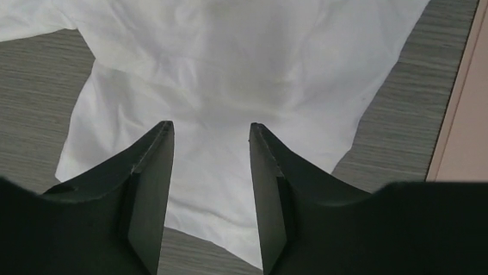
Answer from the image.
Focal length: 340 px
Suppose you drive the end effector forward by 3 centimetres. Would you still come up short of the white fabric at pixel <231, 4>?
Yes.
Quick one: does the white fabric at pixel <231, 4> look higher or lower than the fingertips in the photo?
Higher.
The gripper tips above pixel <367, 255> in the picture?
Yes.
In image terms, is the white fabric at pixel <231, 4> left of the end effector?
No.
